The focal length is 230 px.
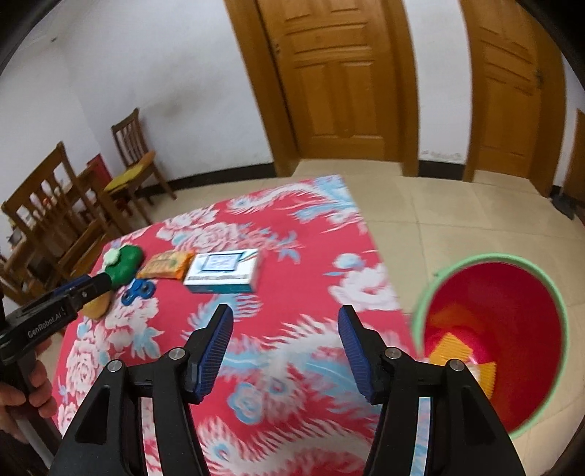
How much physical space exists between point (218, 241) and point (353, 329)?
0.266m

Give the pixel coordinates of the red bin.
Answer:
[548, 293]

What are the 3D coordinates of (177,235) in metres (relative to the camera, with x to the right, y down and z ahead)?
(-0.193, -0.027, 0.366)

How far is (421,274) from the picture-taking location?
807 mm

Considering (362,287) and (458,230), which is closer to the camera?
(362,287)

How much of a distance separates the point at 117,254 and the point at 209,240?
0.184 meters

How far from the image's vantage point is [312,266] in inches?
9.76

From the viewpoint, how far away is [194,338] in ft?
0.275

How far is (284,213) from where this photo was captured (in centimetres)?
32.9

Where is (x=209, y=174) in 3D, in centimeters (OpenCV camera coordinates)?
(-64.6, -63.4, 173.5)

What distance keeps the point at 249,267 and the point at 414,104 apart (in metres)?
1.314

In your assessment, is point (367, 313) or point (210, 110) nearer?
point (367, 313)

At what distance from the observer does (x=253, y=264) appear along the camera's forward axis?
0.245 meters

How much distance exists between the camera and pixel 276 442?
0.426 feet

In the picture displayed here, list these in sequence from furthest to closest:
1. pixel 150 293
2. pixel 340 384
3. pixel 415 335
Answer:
pixel 150 293 > pixel 415 335 > pixel 340 384

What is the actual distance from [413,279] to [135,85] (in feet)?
7.479

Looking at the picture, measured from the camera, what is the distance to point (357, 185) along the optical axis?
1314 millimetres

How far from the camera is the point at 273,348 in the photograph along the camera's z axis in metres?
0.192
